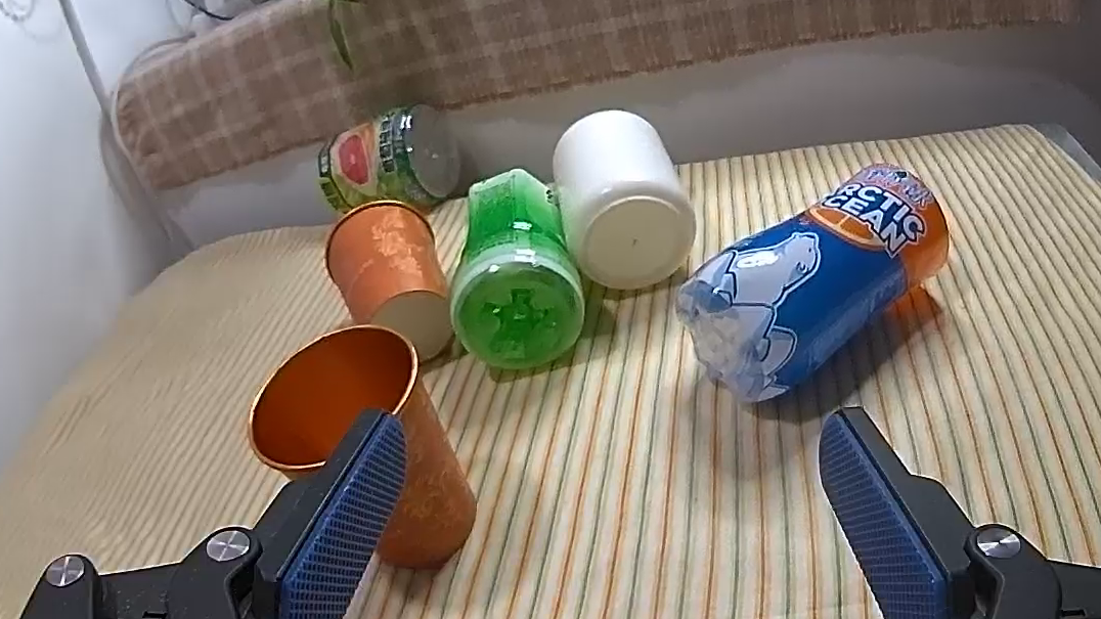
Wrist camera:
Which way should the gripper drift, right or left, to steer clear of the cup? Format: JSON
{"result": "right"}
Would turning the camera to the right make the cup drift toward the edge of the frame? Format: JSON
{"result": "yes"}
